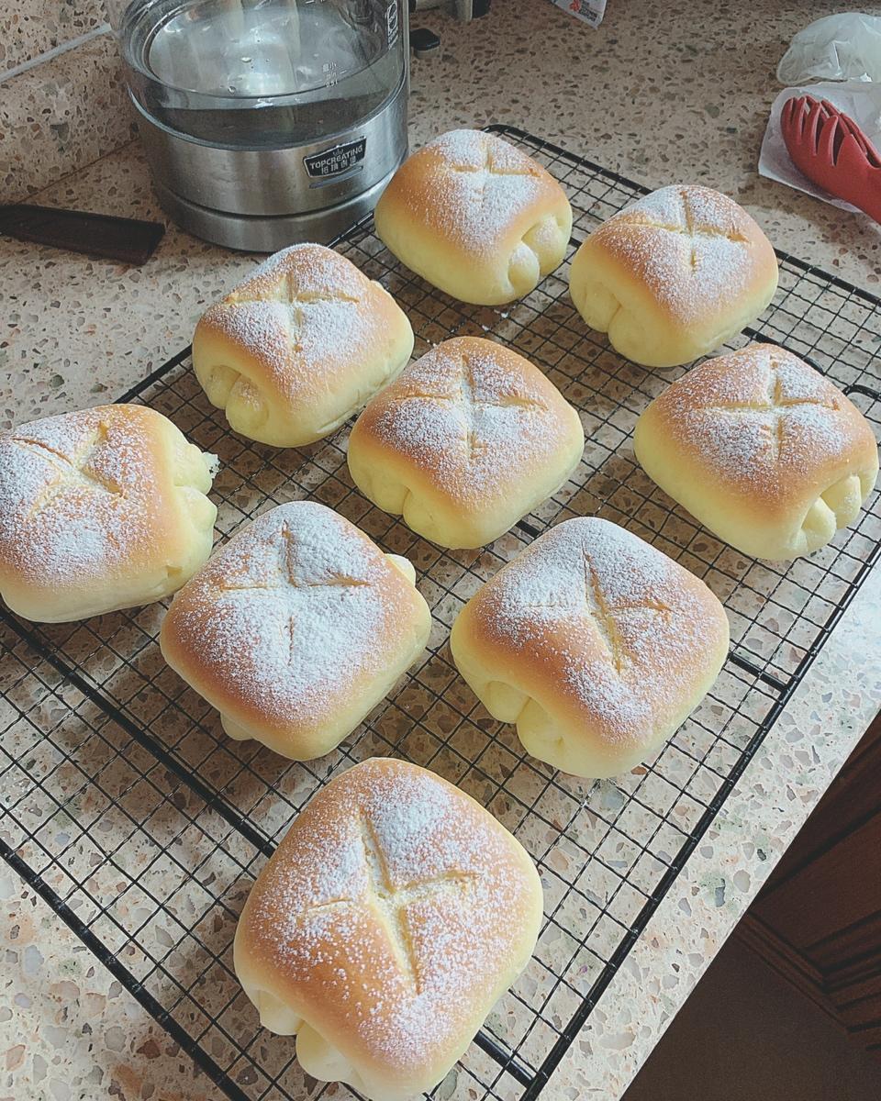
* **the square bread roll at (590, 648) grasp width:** 3.5 inches
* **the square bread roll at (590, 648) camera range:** 19.2 inches
